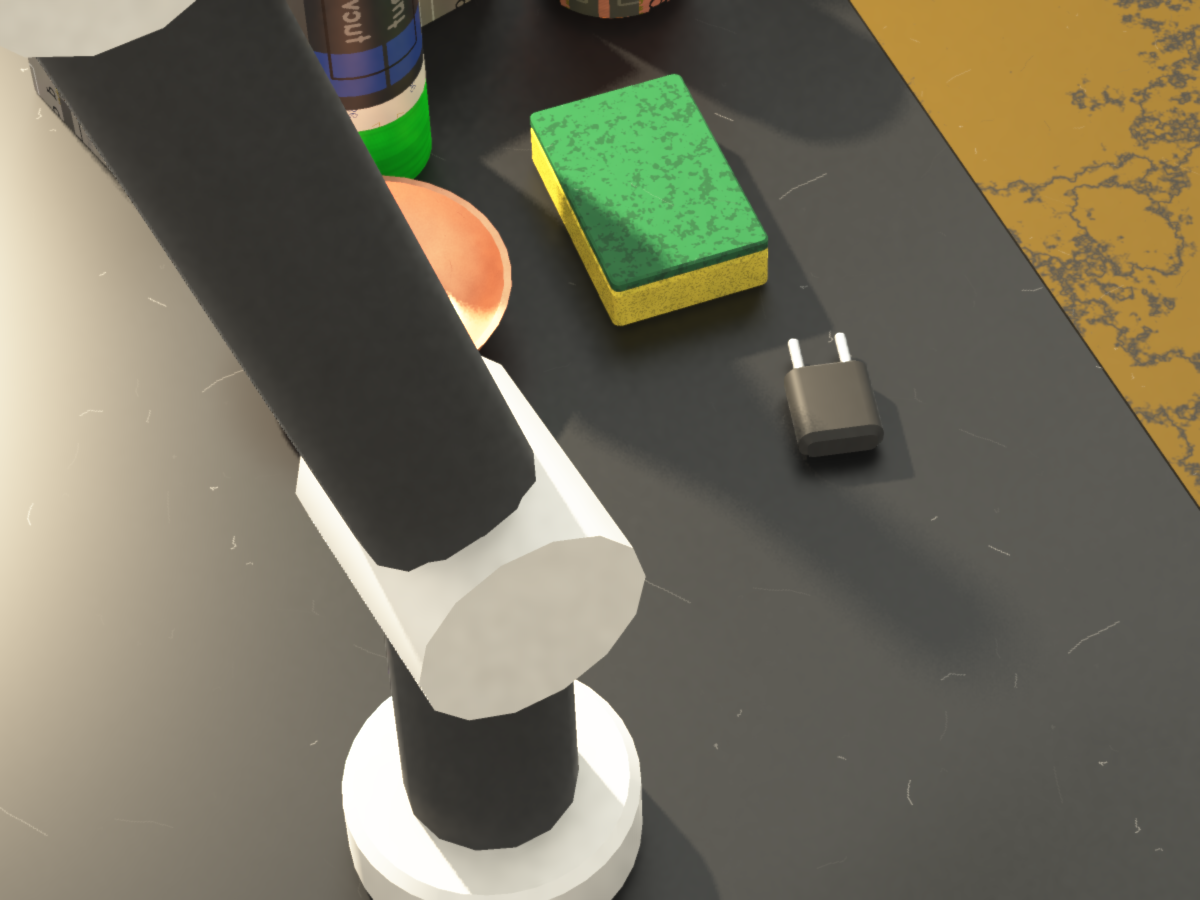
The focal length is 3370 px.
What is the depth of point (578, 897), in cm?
117.0
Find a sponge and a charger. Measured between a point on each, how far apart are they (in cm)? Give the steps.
Sponge: at (649, 199), depth ≈ 137.2 cm
Charger: at (832, 404), depth ≈ 131.7 cm
Offset in the image plane ≈ 11.0 cm
Depth offset = 137.2 - 131.7 = 5.5 cm
Straight-line distance = sqrt(offset in the image plane^2 + depth offset^2) = sqrt(11.0^2 + 5.5^2) = 12.3 cm
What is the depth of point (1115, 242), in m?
2.239
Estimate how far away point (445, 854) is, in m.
1.169
